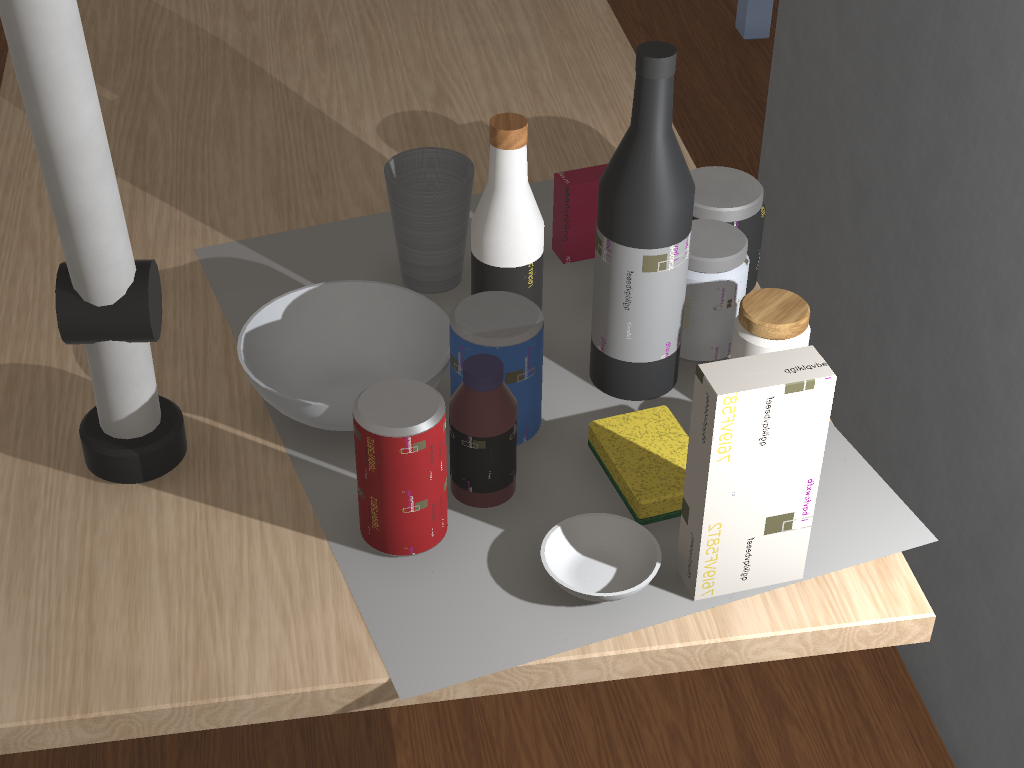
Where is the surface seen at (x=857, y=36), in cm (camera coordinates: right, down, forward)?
(45.4, -45.7, 205.6)

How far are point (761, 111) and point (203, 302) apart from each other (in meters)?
2.17

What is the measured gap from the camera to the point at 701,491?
3.522ft

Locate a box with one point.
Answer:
(753, 470)

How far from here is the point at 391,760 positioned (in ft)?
6.43

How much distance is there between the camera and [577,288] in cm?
145.0

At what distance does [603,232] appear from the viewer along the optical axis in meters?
1.24

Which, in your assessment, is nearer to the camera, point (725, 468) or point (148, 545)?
point (725, 468)

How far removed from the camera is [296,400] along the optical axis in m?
1.21

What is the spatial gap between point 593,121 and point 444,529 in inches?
27.16

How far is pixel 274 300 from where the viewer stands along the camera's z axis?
1322 mm

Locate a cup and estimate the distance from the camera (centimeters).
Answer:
(430, 215), 137.9 centimeters

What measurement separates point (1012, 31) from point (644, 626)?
0.87m

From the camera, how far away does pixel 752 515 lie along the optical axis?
109.1cm

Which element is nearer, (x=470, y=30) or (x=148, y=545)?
(x=148, y=545)

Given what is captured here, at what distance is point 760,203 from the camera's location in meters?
1.39

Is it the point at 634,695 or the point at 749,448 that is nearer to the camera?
the point at 749,448

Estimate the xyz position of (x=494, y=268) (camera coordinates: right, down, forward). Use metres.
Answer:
(-0.014, -0.094, 1.268)

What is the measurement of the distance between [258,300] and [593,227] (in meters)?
0.32
